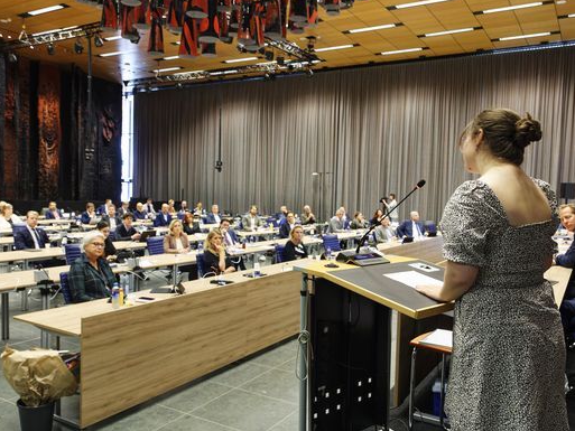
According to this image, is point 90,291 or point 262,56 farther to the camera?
point 262,56

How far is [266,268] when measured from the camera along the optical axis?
555 cm

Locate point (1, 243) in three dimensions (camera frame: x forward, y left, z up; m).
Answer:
(8.14, 4.58, -0.45)

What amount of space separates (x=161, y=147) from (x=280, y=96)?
20.1ft

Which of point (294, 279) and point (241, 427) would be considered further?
point (294, 279)

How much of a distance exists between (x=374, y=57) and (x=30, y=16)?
31.7ft

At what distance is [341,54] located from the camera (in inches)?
616

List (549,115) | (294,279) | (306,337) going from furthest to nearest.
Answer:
(549,115), (294,279), (306,337)

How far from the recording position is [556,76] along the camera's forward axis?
14425 millimetres

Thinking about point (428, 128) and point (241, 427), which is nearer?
point (241, 427)

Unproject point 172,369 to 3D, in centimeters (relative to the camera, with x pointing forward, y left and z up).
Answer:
(397, 90, -121)

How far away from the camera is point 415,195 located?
54.0 ft

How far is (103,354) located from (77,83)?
1745 centimetres

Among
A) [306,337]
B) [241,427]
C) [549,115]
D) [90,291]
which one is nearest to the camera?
[306,337]

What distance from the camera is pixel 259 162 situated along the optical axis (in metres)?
19.7

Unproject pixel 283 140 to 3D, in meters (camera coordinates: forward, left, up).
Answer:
(19.18, 0.17, 2.79)

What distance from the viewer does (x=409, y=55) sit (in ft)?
52.0

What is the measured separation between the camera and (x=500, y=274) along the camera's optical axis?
156cm

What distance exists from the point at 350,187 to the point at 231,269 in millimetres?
12305

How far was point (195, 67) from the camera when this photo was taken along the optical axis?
698 inches

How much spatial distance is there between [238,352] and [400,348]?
166cm

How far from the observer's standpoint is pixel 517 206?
1572 millimetres

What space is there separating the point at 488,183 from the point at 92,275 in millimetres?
3869
